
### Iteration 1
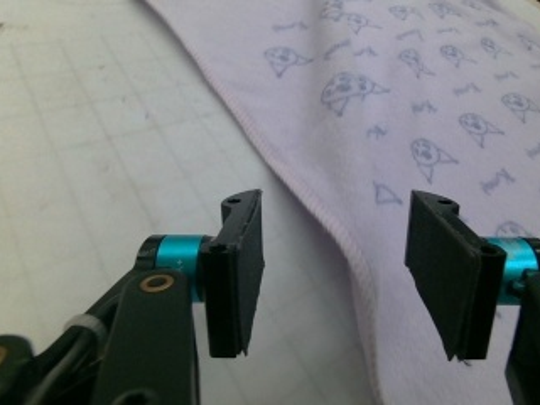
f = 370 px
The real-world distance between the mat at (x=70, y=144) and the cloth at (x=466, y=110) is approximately 8.6 inches.

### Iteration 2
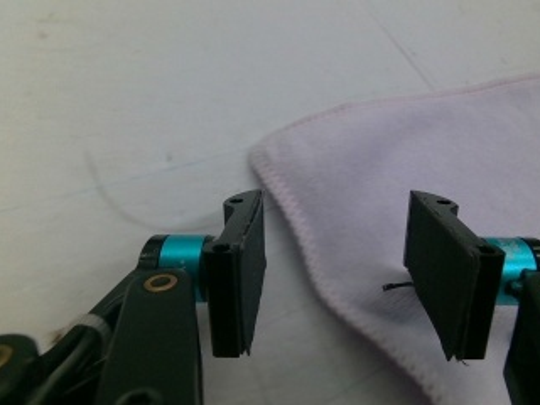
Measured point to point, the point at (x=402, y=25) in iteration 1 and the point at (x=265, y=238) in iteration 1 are 8.9 inches apart.
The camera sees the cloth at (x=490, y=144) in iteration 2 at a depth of 6.0 inches.

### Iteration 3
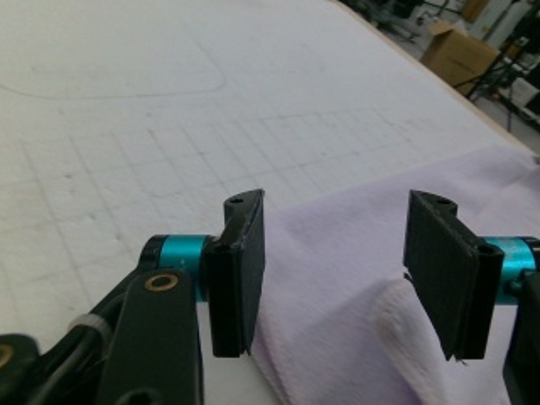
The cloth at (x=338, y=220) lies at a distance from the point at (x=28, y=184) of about 6.0 inches.
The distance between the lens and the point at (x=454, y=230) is 3.0 inches.
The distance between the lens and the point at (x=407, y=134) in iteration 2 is 5.8 inches.
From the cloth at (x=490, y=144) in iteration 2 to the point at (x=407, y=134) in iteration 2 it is 1.6 inches.
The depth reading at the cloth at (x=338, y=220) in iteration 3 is 8.4 inches.
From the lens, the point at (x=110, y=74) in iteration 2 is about 5.4 inches away.
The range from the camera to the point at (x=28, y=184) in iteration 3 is 6.3 inches.
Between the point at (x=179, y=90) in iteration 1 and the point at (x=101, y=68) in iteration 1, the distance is 1.5 inches.
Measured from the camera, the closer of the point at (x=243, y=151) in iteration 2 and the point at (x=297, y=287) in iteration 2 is the point at (x=297, y=287) in iteration 2.
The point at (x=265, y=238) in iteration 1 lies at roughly 5.6 inches from the camera.
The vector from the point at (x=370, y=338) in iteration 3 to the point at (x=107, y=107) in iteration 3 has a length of 7.2 inches.
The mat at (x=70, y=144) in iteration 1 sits 6.0 inches from the camera.
